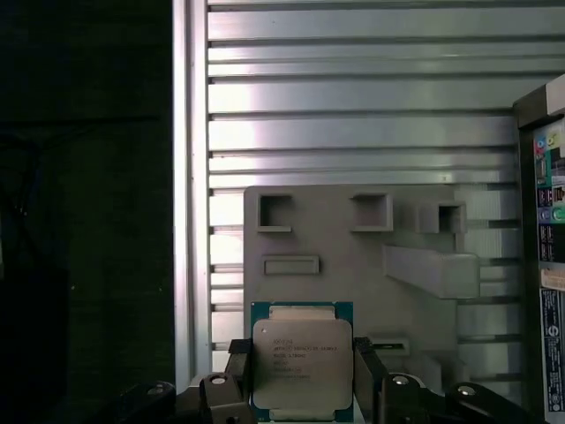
1. In this picture, how far from the camera is the cpu at (x=302, y=358)? Answer in a sentence.
Measured from the camera, the cpu at (x=302, y=358) is 0.149 meters away.
2. In this picture, how far from the camera is the point at (x=433, y=269)? Answer in a sentence.
Measured from the camera, the point at (x=433, y=269) is 0.224 meters away.
3. In this picture, how far from the camera is the point at (x=225, y=243)? Answer in a sentence.
Measured from the camera, the point at (x=225, y=243) is 0.367 meters away.
4. In this picture, how far from the camera is the point at (x=540, y=374)? Answer in a sentence.
Measured from the camera, the point at (x=540, y=374) is 0.346 meters away.
5. In this picture, how far from the camera is the point at (x=44, y=18)? Answer in a sentence.
Measured from the camera, the point at (x=44, y=18) is 1.232 meters away.
6. In this picture, how far from the camera is the point at (x=410, y=127)? Answer in a sentence.
Measured from the camera, the point at (x=410, y=127) is 0.371 meters away.
7. What's the camera's distance to the point at (x=16, y=210)? Tell me briefly.
The point at (x=16, y=210) sits 1.064 meters from the camera.
8. From this vantage point, how far off is the point at (x=382, y=400)? Tell me briefly.
The depth at the point at (x=382, y=400) is 0.102 meters.
